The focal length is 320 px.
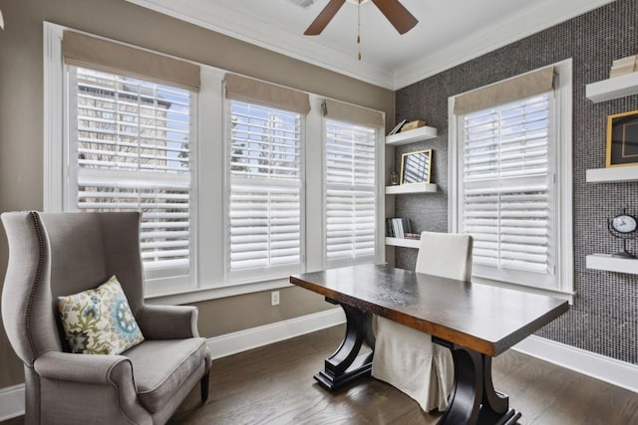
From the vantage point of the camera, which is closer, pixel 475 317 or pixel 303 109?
pixel 475 317

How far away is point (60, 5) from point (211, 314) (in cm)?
239

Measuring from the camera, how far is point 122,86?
7.43ft

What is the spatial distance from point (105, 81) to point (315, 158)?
1.80 metres

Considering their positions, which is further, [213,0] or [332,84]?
[332,84]

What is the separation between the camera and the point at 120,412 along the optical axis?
1.37 meters

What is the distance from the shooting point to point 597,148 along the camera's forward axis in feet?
7.72

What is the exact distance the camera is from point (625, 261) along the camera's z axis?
2107 mm

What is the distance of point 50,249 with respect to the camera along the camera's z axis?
62.0 inches

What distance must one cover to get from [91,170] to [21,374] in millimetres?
1338

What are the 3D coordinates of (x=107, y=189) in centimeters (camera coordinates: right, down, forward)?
(-146, -16, 222)

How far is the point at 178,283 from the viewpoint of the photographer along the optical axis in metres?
2.50

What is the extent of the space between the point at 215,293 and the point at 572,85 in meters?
3.26

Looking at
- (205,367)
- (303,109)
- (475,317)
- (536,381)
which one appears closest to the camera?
(475,317)

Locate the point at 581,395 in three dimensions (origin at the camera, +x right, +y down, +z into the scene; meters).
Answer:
(1.73, 1.21, 2.12)

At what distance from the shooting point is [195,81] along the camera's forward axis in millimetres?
2529

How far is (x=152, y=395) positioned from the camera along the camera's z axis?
142 centimetres

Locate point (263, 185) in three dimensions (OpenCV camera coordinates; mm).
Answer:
(-498, -242, 2908)

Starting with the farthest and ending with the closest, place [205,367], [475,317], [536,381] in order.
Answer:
[536,381]
[205,367]
[475,317]

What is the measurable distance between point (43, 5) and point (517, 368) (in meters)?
4.15

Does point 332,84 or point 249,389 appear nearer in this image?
point 249,389

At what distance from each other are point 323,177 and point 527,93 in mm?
1911

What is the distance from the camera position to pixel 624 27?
88.1 inches
